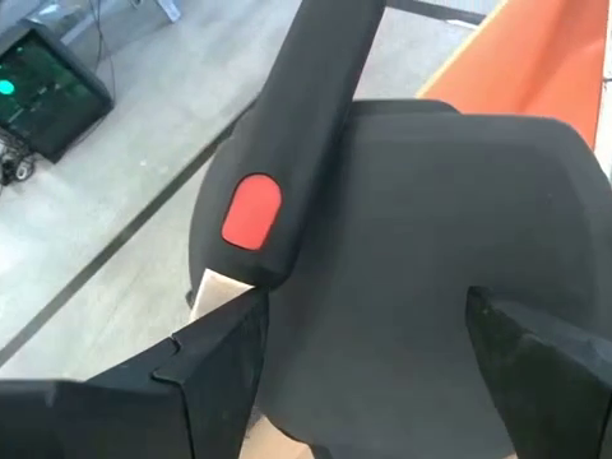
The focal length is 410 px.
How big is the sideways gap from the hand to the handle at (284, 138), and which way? left 2.3 centimeters
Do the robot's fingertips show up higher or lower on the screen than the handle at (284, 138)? lower
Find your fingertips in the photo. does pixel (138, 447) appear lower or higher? lower
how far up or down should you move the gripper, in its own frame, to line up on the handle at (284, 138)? up 4.2 centimeters
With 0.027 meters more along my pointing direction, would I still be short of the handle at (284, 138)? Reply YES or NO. NO
